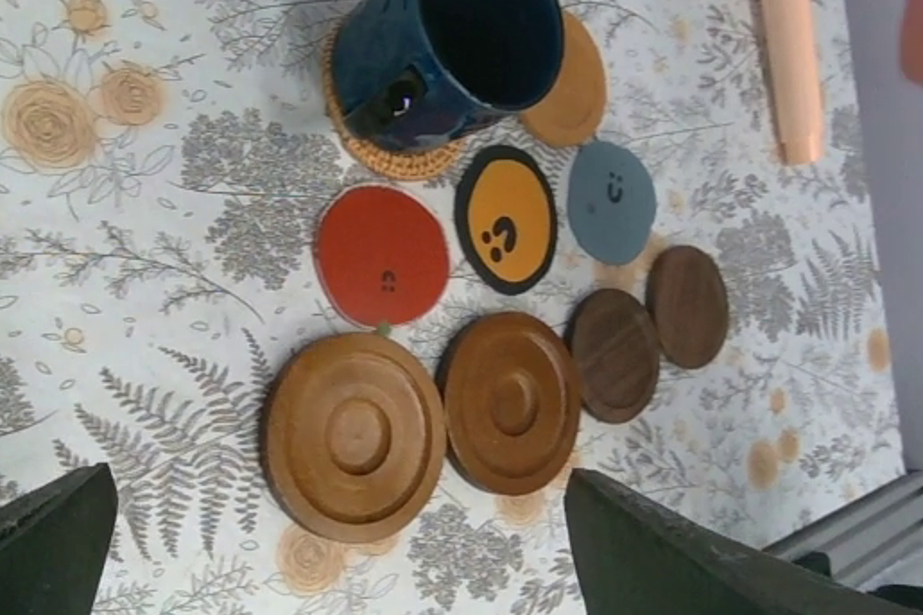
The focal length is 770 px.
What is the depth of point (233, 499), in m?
0.375
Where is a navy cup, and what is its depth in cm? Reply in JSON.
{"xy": [452, 34], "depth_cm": 41.7}
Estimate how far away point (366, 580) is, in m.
0.413
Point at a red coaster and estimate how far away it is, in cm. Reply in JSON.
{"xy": [384, 253], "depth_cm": 42.3}
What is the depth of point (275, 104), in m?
0.394
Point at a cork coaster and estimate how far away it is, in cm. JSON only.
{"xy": [563, 121], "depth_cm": 49.4}
